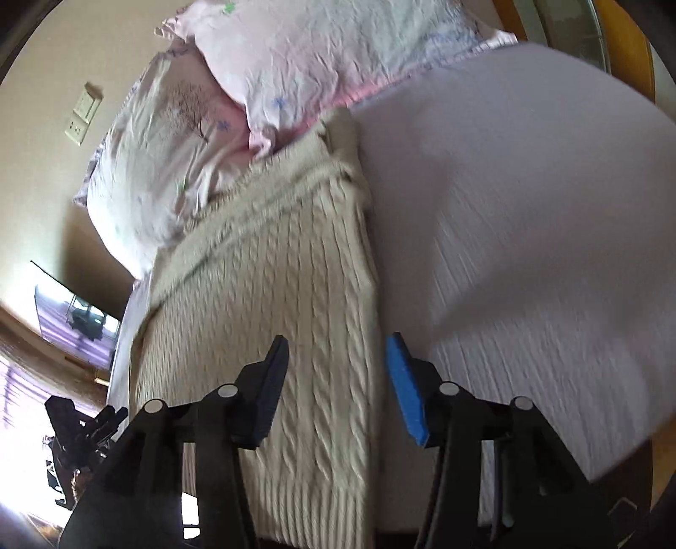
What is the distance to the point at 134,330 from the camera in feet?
1.43

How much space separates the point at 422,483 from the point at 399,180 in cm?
19.4

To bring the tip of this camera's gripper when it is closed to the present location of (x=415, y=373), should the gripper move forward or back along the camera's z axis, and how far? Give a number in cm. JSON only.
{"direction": "back", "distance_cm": 4.6}

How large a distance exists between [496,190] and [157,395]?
392mm

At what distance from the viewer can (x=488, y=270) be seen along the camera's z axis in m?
0.12

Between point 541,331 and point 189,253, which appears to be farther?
point 189,253

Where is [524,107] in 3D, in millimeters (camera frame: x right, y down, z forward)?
(164, -147, 146)

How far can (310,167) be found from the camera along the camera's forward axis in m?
0.25

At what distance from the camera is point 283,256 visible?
20.9cm

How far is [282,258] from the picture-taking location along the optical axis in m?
0.21

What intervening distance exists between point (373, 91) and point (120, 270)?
1.07m

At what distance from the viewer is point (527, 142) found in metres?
0.13

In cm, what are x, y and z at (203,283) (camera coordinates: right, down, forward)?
(-16.4, 1.0, 28.9)

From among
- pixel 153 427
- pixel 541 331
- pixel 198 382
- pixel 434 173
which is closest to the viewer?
pixel 153 427

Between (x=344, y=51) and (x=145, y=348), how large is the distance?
52.7 centimetres

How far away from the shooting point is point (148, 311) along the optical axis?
1.268ft

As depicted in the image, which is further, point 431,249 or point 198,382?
point 198,382

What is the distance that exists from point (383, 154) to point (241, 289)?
0.18m

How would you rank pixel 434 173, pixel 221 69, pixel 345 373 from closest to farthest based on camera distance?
pixel 345 373 → pixel 434 173 → pixel 221 69

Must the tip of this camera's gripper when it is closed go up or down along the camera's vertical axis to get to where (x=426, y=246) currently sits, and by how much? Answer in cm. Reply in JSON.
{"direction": "up", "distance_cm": 5.3}

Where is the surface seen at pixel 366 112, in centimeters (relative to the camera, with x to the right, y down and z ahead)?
(3.8, -21.1, 28.9)

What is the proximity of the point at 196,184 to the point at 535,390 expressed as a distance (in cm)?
50.5

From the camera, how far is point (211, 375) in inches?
7.59

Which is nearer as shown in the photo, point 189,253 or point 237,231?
point 237,231

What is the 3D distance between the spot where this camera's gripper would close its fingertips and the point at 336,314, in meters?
0.02

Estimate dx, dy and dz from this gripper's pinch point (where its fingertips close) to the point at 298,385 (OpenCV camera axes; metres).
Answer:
(-0.023, 0.026, 0.009)

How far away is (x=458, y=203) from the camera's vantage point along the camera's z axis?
0.475ft
